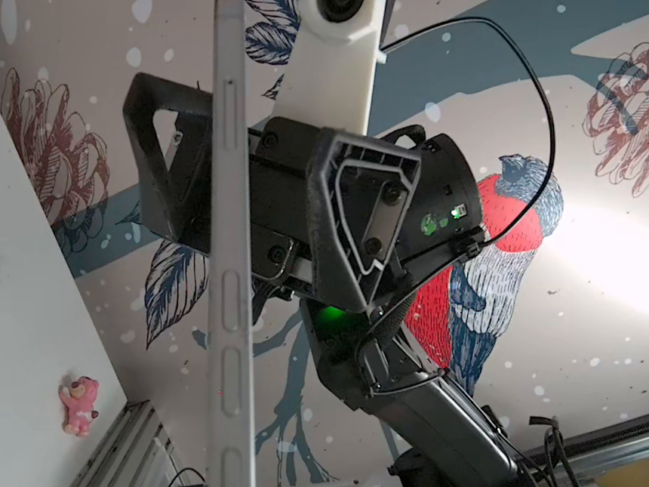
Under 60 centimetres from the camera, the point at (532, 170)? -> No
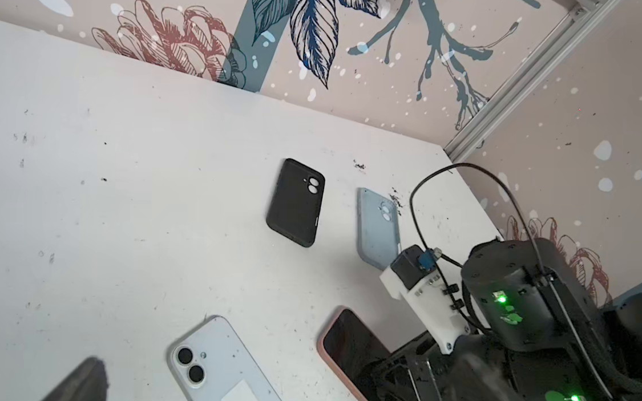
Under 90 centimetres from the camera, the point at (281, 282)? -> Yes
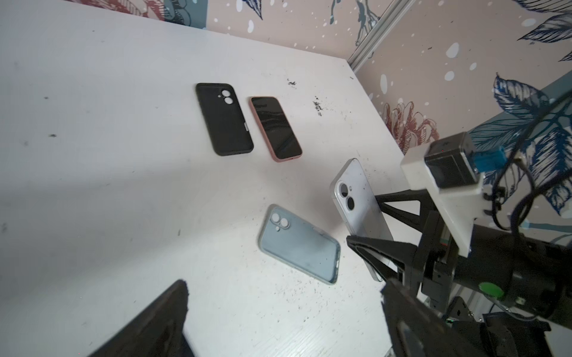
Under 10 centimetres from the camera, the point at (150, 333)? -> Yes
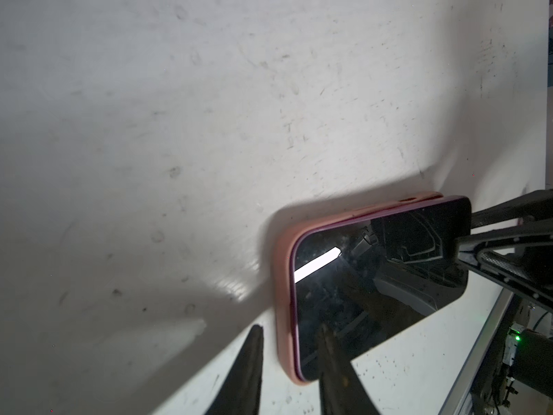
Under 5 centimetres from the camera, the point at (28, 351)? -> No
